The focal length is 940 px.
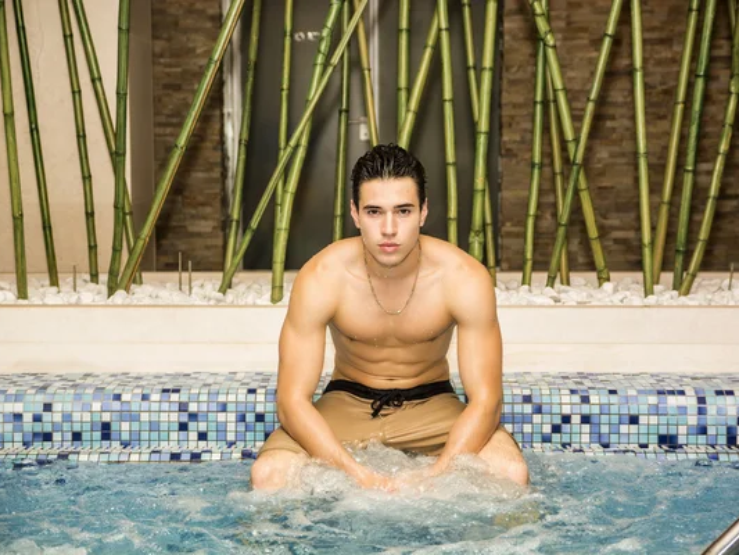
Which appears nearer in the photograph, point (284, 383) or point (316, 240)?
point (284, 383)

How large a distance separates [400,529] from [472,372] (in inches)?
17.2

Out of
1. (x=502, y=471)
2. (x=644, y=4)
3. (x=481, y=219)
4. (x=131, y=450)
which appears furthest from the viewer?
(x=644, y=4)

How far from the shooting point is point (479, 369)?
225 centimetres

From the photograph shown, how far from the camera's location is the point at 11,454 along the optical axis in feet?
8.85

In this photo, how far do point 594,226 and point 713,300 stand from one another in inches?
21.1

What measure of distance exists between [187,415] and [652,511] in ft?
4.46

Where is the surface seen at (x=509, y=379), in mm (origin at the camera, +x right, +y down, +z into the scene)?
(448, 326, 2996)

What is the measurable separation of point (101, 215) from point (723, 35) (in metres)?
3.45

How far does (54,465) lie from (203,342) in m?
0.77

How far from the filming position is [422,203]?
7.25ft

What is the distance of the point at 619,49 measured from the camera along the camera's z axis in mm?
5167

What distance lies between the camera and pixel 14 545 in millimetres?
1968

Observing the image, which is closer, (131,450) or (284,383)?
(284,383)

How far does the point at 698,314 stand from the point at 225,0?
3.29 metres

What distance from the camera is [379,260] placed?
2164 mm

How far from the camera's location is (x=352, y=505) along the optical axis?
82.2 inches

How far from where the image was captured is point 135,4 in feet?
16.0

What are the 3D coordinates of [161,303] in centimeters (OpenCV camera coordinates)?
(-76, 9, 343)

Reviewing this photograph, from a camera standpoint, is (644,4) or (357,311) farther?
(644,4)

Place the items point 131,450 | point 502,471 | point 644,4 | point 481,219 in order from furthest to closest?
point 644,4
point 481,219
point 131,450
point 502,471

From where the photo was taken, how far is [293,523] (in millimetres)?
2057

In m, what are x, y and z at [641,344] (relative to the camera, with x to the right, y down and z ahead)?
(0.94, 0.23, 3.24)
